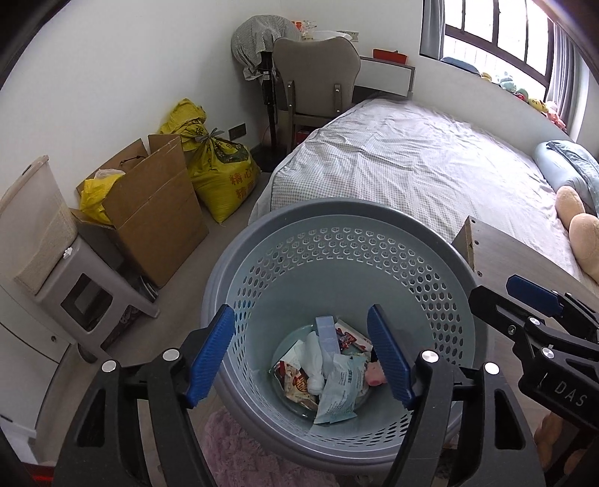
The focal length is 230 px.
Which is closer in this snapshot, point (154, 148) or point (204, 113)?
point (154, 148)

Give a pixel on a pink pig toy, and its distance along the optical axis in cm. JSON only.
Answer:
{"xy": [374, 377], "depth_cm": 30.2}

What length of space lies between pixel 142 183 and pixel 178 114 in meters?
0.478

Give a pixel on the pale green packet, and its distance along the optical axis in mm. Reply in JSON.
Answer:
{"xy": [343, 390], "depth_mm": 277}

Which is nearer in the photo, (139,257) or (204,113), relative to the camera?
(139,257)

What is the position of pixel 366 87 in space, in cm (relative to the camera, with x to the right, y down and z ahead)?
(38.8, -99.4, 105.1)

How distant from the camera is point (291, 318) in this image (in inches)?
14.20

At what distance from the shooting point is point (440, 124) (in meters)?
0.897

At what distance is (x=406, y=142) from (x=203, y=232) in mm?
986

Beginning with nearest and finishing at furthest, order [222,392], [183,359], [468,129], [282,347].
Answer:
[183,359], [222,392], [282,347], [468,129]

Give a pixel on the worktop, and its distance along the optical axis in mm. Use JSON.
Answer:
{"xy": [487, 244], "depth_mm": 249}

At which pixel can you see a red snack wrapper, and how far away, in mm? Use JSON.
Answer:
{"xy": [296, 382], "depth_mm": 316}

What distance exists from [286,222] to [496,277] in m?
0.275

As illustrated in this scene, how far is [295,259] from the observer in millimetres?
290

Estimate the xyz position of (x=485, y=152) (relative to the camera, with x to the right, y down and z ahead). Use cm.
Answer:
(86.2, -48.3, 73.4)

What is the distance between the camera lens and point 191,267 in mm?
1003

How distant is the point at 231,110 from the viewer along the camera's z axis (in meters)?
1.206

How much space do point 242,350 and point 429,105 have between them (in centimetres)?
183.6

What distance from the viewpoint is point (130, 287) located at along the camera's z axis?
683 millimetres

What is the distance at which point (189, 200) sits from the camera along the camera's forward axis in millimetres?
904

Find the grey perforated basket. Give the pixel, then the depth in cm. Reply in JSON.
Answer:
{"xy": [337, 214], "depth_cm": 26.2}

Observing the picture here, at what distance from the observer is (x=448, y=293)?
0.220 meters
